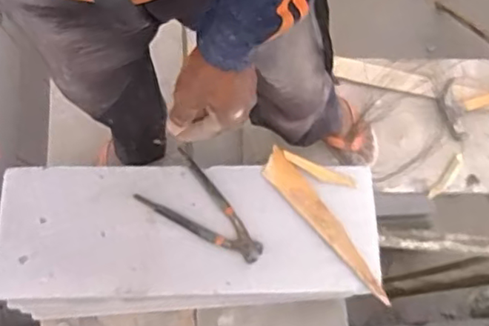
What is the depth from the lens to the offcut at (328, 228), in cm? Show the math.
Edge pixels: (264, 166), (390, 303)
Physical size across the line of sight ≈ 29.9 cm
Apparent size = √((390 - 264)² + (303 - 166)²) = 186 px
Focal length ≈ 590 px
Depth = focal length × physical size / apparent size = 590 × 29.9 / 186 = 94.8 cm
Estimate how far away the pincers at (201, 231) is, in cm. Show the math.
Edge pixels: (134, 196), (262, 252)
Physical size across the line of sight ≈ 22.2 cm
Apparent size = √((262 - 134)² + (252 - 196)²) = 140 px
Depth = focal length × physical size / apparent size = 590 × 22.2 / 140 = 93.6 cm
